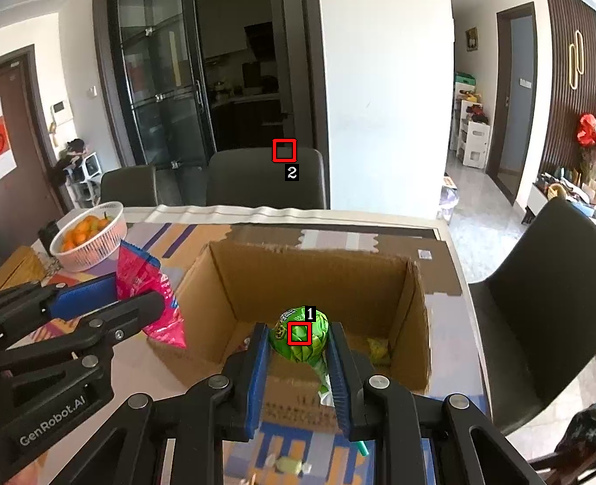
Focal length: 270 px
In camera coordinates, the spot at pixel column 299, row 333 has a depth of 10cm.
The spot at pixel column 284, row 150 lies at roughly 74cm from the camera.
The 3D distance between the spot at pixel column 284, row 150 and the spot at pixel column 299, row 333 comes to 70cm.
